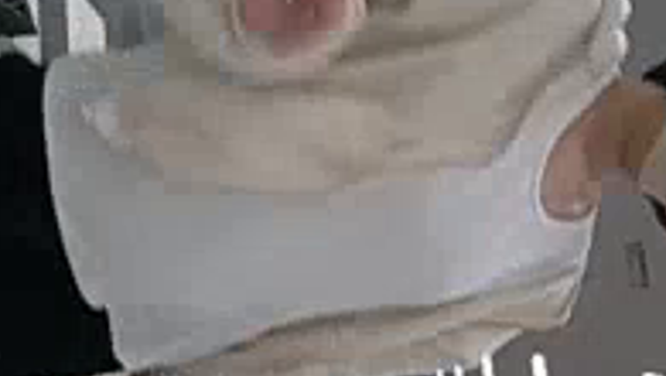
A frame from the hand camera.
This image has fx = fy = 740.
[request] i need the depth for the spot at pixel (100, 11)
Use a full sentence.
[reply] Measured from the camera, the spot at pixel (100, 11) is 3.82m away.
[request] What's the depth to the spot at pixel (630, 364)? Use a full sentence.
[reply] Measured from the camera, the spot at pixel (630, 364) is 4.33m away.
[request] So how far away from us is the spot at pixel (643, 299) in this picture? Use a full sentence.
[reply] The estimated depth of the spot at pixel (643, 299) from the camera is 4.05m.
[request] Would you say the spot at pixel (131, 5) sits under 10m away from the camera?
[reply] yes
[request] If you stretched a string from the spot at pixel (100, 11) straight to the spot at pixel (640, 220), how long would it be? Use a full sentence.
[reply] Taking depth into account, the spot at pixel (100, 11) and the spot at pixel (640, 220) are 3.05m apart.
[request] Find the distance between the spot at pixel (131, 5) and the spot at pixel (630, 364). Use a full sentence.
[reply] Measured point to point, the spot at pixel (131, 5) and the spot at pixel (630, 364) are 3.65m apart.
